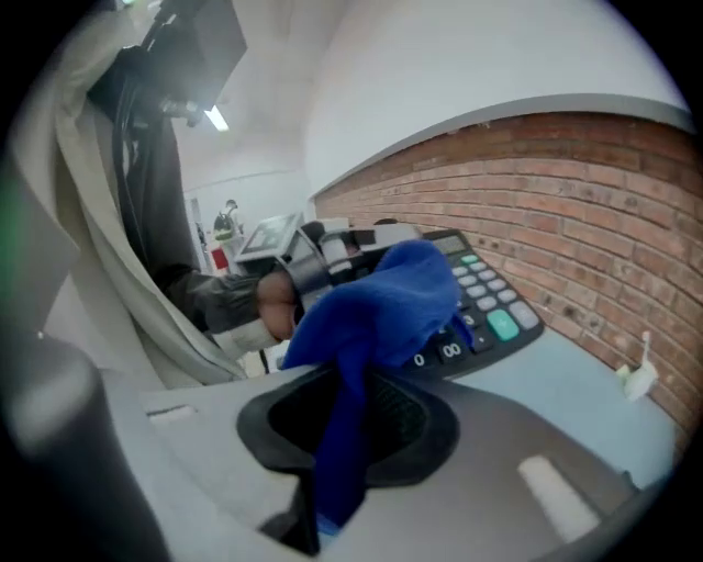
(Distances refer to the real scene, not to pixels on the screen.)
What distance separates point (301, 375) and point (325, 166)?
228.7 cm

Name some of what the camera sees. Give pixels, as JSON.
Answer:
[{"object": "calculator", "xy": [483, 295]}, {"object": "blue cloth", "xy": [378, 295]}]

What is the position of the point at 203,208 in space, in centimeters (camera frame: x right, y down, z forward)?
(-324.3, -161.4, 273.8)

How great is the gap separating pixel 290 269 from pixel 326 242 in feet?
0.156

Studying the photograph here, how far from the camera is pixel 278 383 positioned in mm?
71

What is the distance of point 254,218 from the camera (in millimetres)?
3257

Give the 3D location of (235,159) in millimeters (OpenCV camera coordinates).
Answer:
(-2465, -2582, 2613)

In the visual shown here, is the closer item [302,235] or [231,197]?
[302,235]

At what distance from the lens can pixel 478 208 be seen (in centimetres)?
54.5

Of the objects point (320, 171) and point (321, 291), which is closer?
point (321, 291)

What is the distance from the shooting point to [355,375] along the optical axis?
9.8 cm

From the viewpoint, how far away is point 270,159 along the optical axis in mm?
2889

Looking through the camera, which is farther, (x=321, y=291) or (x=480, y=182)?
(x=480, y=182)

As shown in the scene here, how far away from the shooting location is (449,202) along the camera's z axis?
26.18 inches

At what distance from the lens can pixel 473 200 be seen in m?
0.552

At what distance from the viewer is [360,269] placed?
0.165 m

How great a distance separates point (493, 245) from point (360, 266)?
66.4 cm

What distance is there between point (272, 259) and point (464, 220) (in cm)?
77.9
